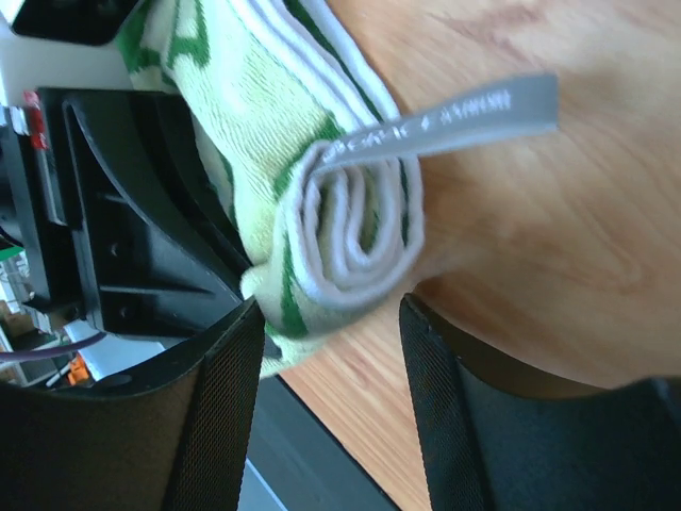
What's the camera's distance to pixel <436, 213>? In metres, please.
0.128
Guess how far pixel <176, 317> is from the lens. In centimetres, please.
18.1
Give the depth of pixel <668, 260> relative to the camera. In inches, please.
3.5
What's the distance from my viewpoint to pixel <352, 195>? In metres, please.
0.120
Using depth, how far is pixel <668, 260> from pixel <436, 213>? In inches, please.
2.3
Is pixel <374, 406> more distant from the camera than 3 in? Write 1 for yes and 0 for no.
1
